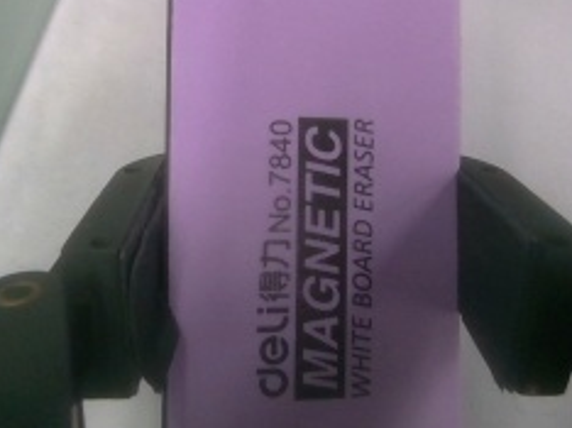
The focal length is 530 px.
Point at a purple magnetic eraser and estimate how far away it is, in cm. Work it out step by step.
Location: (314, 125)
Edges: (169, 190), (453, 190)
Span in the image = 453 - 169 = 284 px
Real span ≈ 4.4 cm
Distance = focal length * real span / span in the image = 530 * 4.4 / 284 = 8.2 cm
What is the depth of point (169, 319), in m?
0.078
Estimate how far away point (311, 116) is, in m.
0.081
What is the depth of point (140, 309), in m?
0.069
